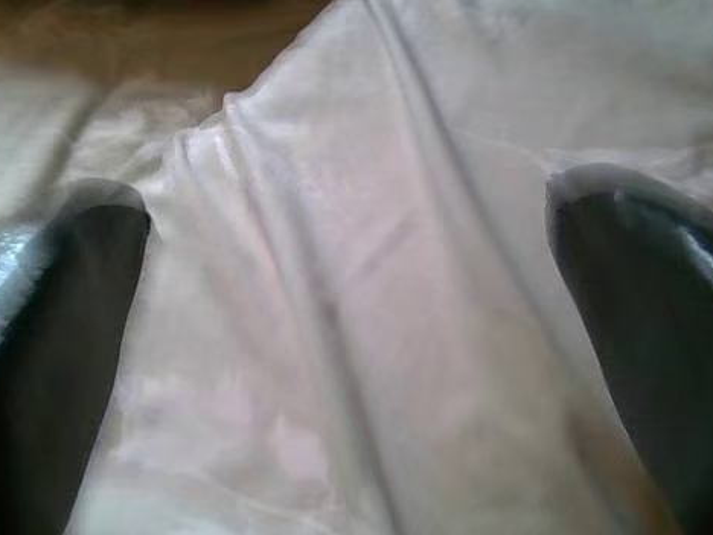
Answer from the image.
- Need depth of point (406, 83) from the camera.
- around 14.9 inches
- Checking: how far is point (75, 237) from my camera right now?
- around 2.8 inches
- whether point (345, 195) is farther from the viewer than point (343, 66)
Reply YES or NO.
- NO
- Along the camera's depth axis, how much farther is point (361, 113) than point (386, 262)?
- around 3.1 inches
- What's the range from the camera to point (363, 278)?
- around 11.3 inches
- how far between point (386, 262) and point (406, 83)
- around 5.6 inches
